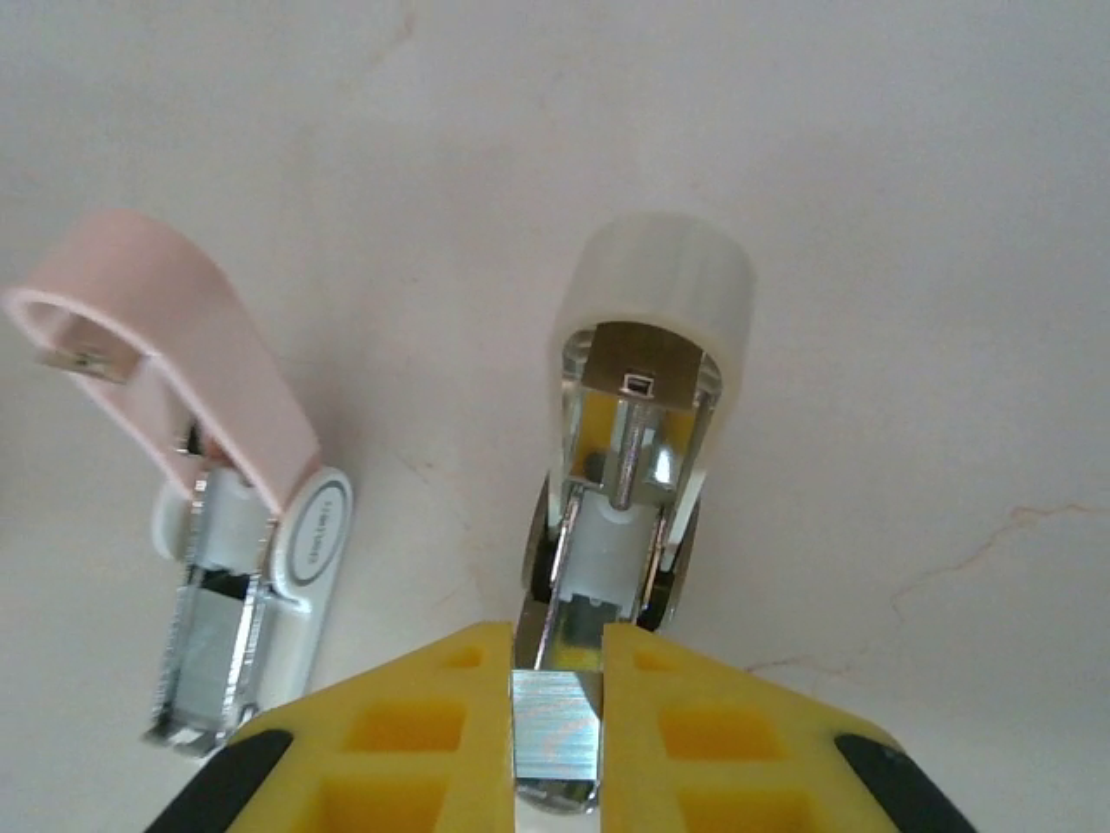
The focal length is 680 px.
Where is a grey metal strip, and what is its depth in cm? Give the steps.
Pixel: (555, 738)
Opposite edges: (556, 670), (556, 778)
Span in pixels = 778 - 670 = 108 px
Real span ~ 1.6 cm
Depth = focal length * real span / span in pixels = 680 * 1.6 / 108 = 10.1 cm
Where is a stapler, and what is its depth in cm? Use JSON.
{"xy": [261, 504], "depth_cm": 12.5}
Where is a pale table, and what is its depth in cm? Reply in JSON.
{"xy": [868, 174], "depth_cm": 13.7}
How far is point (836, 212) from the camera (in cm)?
13.7
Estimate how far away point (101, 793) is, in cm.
14.8
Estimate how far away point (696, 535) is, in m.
0.135
